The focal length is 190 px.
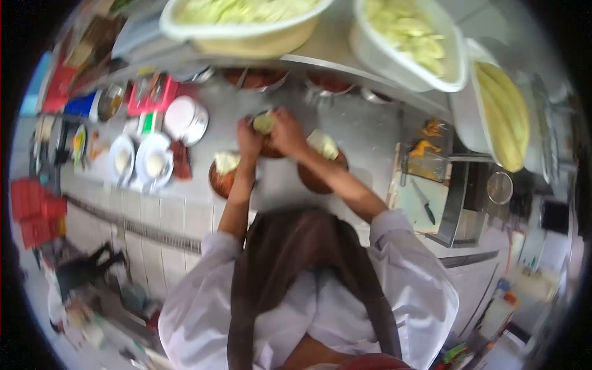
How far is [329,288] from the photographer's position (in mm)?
209

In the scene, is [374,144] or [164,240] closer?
[374,144]

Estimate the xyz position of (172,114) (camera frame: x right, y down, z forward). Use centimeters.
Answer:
(-49.0, -29.9, 56.2)

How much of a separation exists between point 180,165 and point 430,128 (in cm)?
109.3

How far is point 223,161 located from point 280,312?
0.568 m

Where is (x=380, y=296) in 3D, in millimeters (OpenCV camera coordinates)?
(98, 128, 192)

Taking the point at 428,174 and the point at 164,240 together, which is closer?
the point at 428,174

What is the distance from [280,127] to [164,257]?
195.5 cm

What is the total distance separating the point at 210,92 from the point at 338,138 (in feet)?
1.830

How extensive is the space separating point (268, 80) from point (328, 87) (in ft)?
0.685

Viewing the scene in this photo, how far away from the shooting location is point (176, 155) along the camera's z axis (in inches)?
24.28

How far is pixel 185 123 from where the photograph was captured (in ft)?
1.918

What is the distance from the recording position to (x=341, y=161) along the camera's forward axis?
2.162 feet

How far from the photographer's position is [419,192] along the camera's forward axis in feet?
2.380

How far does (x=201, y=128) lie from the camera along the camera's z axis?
2.017 feet

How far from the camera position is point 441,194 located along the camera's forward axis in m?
0.738

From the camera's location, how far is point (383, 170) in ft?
2.326

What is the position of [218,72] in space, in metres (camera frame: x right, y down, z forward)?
(-0.349, -0.507, 0.633)

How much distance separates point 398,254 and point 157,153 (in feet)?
2.703

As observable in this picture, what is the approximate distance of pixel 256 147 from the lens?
0.531m
